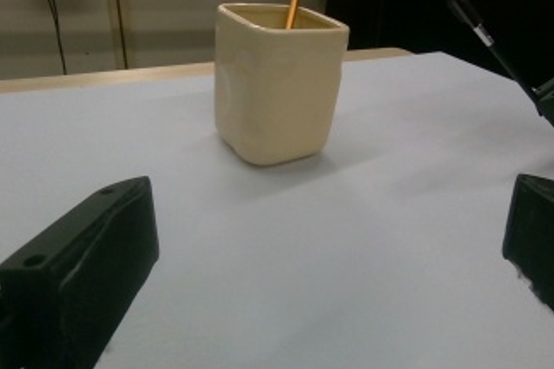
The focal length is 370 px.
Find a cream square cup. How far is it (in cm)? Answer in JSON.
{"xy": [277, 64], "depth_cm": 24.6}
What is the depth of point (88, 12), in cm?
125.5
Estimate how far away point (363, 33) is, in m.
1.520
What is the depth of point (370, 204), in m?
0.276
